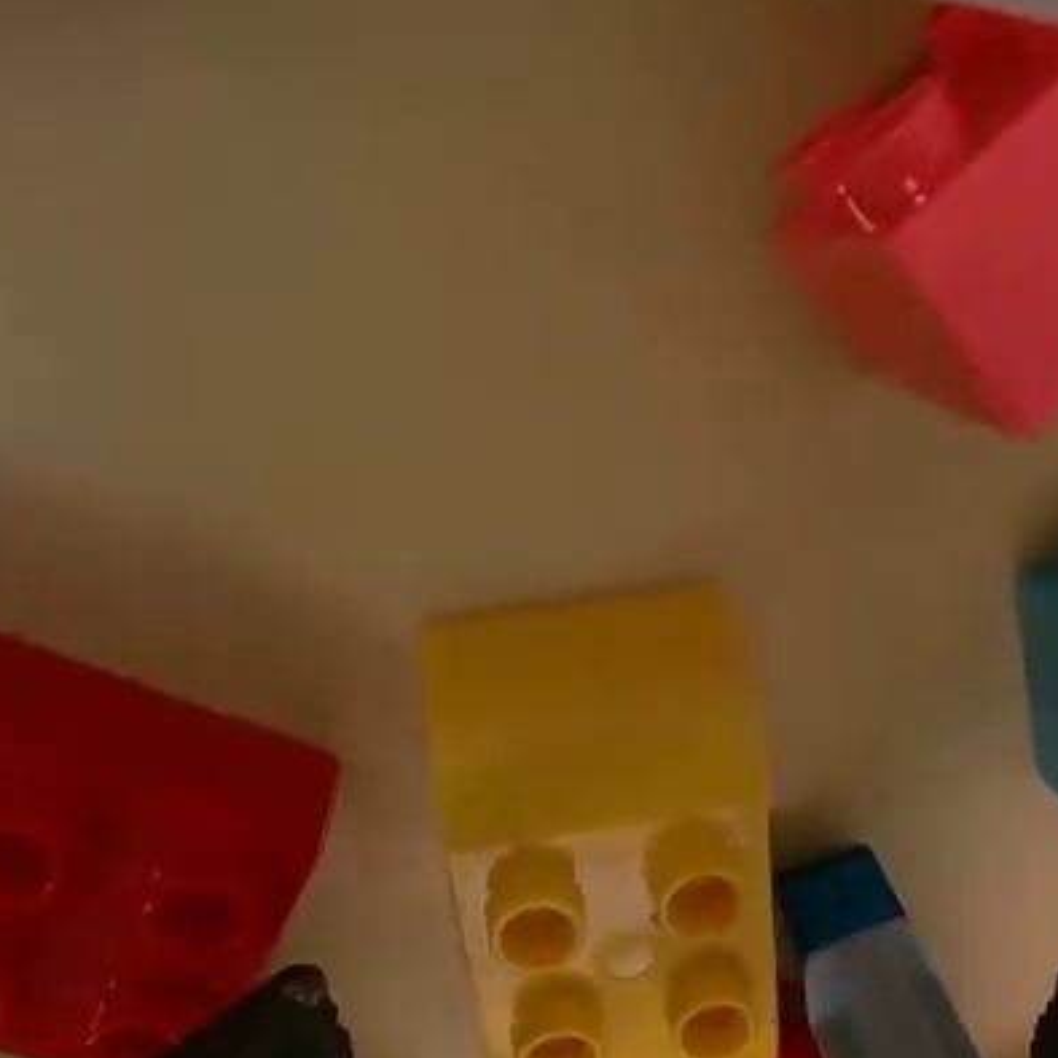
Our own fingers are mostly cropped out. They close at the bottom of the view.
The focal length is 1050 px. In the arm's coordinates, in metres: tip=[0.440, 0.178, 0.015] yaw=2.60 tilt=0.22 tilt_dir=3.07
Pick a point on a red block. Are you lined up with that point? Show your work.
Red block: pixel (41, 825)
Going straight down, the gripper lands at: (664, 954)
Offset right in the image ~ -0.055 m
Offset up in the image ~ 0.019 m
Image right, in the arm's axes = (cos(yaw), sin(yaw)) = (cos(2.60), sin(2.60)) = (-0.857, 0.516)
Image up, in the arm's axes = (-sin(yaw), cos(yaw)) = (-0.516, -0.857)
Move = offset right * image right + offset up * image up = -0.055 * (-0.857, 0.516) + 0.019 * (-0.516, -0.857) = (0.037, -0.045) m
Target = tip + move = (0.440, 0.178) + (0.037, -0.045) = (0.477, 0.133) m
Distance to move = sqrt(0.037**2 + (-0.045)**2) = 0.058 m
Lined up (within 0.02 m)? 0.058 >= 0.02, so no
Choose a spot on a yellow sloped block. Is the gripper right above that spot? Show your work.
Yellow sloped block: pixel (602, 836)
Going straight down, the gripper lands at: (664, 954)
Offset right in the image ~ -0.007 m
Offset up in the image ~ 0.015 m
Image right, in the arm's axes = (cos(yaw), sin(yaw)) = (cos(2.60), sin(2.60)) = (-0.857, 0.516)
Image up, in the arm's axes = (-sin(yaw), cos(yaw)) = (-0.516, -0.857)
Move = offset right * image right + offset up * image up = -0.007 * (-0.857, 0.516) + 0.015 * (-0.516, -0.857) = (-0.002, -0.016) m
Target = tip + move = (0.440, 0.178) + (-0.002, -0.016) = (0.438, 0.162) m
Distance to move = sqrt((-0.002)**2 + (-0.016)**2) = 0.016 m
Lined up (within 0.02 m)? 0.016 < 0.02, so yes
